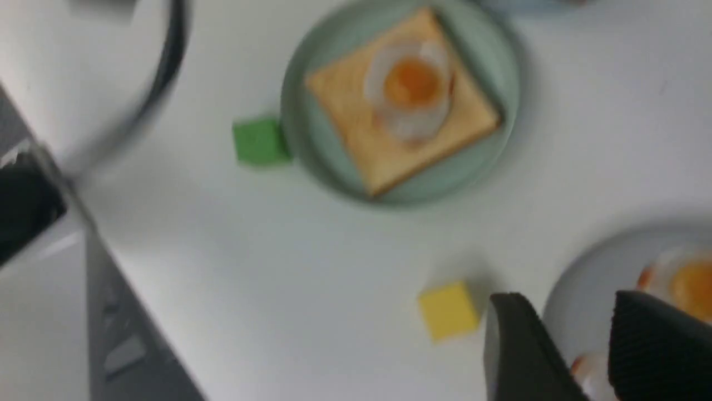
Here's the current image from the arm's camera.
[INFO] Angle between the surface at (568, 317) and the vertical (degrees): 84
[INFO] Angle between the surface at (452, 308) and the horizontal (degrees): 1
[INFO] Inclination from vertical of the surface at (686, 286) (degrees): 69
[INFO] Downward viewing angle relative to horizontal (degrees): 74
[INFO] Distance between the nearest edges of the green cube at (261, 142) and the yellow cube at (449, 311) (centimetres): 14.9
